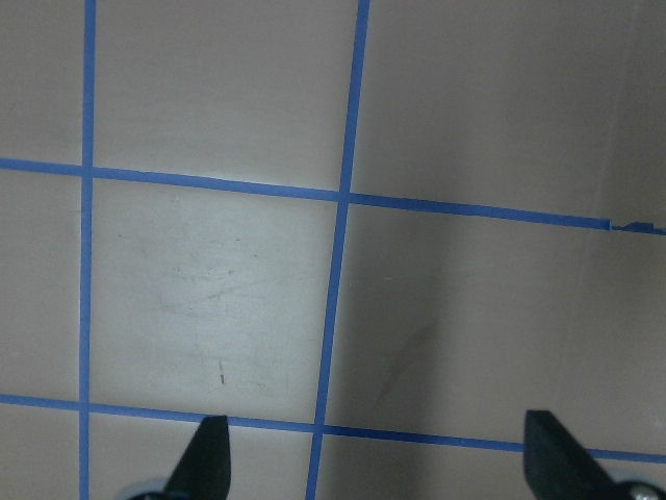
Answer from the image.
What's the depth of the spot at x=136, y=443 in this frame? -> Roughly 50.0 centimetres.
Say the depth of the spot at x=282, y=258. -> Roughly 46.3 centimetres from the viewpoint.
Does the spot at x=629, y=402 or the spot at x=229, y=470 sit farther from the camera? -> The spot at x=629, y=402, it's more distant.
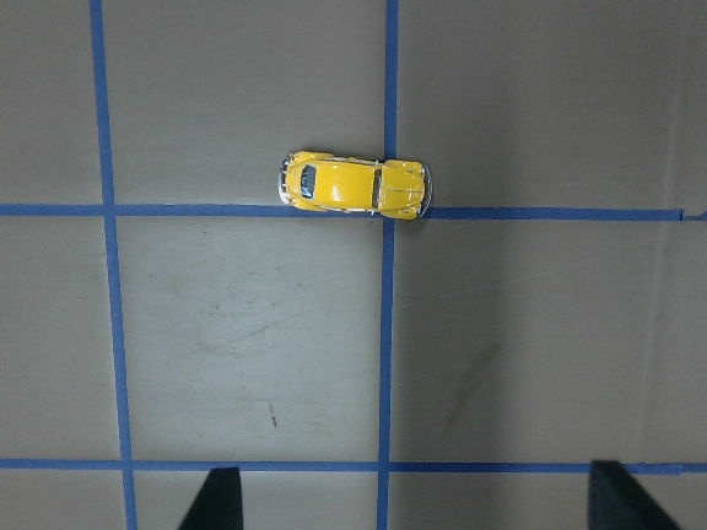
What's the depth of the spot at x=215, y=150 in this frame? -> Roughly 48.2 centimetres.
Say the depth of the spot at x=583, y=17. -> Roughly 45.8 centimetres from the viewpoint.
